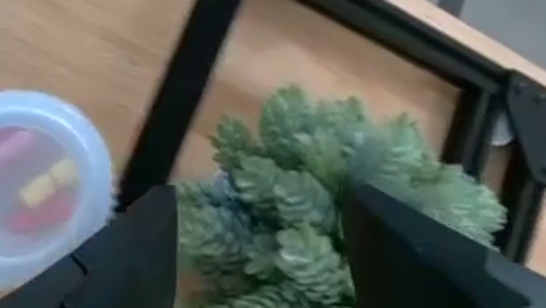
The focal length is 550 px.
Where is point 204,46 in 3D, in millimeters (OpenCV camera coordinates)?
(-16, -24, 121)

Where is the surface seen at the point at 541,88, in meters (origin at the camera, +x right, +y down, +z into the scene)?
(0.170, -0.043, 0.362)

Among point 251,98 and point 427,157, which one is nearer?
point 427,157

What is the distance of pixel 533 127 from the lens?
0.36 m

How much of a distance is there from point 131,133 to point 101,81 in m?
0.02

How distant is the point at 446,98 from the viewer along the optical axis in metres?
0.36

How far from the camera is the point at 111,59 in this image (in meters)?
0.15

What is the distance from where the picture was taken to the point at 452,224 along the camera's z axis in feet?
0.68

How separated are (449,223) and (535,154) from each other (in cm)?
18.7

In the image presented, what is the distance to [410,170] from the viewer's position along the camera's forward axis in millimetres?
208

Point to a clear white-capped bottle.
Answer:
(10, 187)

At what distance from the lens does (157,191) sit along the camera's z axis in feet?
0.33

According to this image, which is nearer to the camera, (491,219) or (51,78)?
(51,78)

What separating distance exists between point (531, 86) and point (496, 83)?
0.02 metres

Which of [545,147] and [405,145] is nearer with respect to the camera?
[405,145]

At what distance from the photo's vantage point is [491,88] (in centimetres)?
35.1

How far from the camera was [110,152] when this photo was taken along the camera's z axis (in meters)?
0.15
